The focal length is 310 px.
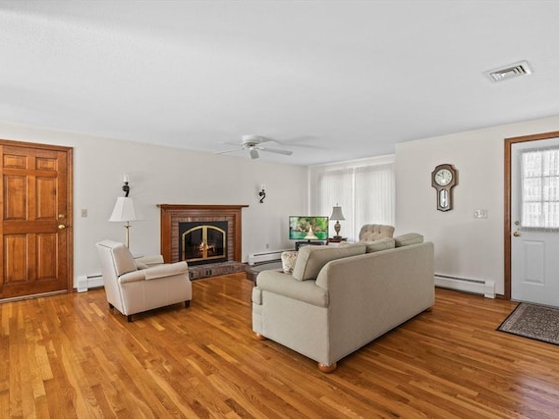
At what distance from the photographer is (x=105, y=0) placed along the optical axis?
66.2 inches

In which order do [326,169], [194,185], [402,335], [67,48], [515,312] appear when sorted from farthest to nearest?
[326,169], [194,185], [515,312], [402,335], [67,48]

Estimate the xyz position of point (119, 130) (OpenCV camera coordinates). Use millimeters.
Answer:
(-2243, -1105, 4447)

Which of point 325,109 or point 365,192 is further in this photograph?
point 365,192

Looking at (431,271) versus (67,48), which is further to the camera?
(431,271)

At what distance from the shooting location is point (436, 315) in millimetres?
3427

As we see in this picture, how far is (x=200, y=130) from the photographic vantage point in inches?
174

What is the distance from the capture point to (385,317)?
280 cm

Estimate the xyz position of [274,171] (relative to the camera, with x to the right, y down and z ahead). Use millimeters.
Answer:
(-104, -882, 7125)

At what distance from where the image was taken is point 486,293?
4056 mm

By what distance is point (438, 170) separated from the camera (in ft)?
14.9

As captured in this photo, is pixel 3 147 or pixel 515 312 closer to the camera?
pixel 515 312

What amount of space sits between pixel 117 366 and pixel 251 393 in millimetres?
1124

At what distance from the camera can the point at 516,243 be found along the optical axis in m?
3.86

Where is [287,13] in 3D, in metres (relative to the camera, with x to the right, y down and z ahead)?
(0.05, -1.12, 1.76)

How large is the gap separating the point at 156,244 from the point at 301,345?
12.3 ft

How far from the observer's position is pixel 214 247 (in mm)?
6128

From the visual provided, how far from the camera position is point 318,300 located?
227cm

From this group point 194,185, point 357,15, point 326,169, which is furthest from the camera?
point 326,169

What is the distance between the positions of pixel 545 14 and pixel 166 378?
3.33m

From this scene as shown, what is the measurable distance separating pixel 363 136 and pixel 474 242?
2.19 metres

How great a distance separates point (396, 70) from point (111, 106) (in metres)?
2.90

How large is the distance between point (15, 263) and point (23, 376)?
8.36 ft
